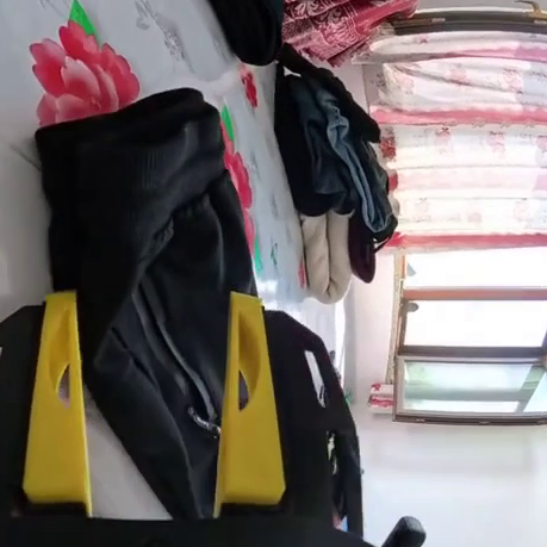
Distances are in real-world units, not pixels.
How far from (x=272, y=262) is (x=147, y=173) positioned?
39.2cm

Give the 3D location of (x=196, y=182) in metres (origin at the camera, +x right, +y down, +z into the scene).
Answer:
(-0.040, -0.049, 0.175)

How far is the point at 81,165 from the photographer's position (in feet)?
0.37

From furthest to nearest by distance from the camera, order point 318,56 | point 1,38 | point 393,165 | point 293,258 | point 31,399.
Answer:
1. point 393,165
2. point 318,56
3. point 293,258
4. point 1,38
5. point 31,399

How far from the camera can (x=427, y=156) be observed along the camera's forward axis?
156.7 centimetres

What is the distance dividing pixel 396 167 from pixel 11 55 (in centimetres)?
175.0

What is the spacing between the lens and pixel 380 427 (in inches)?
91.01

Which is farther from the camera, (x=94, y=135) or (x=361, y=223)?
(x=361, y=223)

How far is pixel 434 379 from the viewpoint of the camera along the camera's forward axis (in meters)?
2.31

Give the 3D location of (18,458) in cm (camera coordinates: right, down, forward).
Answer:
(-5.1, 4.0, 4.9)

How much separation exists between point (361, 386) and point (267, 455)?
268.2cm

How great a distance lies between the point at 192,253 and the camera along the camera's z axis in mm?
185

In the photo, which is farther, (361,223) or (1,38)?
(361,223)

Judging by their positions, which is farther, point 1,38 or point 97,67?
point 97,67

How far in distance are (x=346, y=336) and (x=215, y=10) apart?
2.13 meters

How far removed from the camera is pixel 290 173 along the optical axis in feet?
2.14

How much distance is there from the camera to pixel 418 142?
154.4cm

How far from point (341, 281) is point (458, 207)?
3.954ft

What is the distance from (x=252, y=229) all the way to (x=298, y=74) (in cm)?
48.3

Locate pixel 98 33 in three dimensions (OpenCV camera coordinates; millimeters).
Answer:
(-99, -160, 165)

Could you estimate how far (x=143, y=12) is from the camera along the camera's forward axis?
21.4cm

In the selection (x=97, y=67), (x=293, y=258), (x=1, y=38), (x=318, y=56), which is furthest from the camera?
(x=318, y=56)

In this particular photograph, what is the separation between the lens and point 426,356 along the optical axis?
7.430 feet
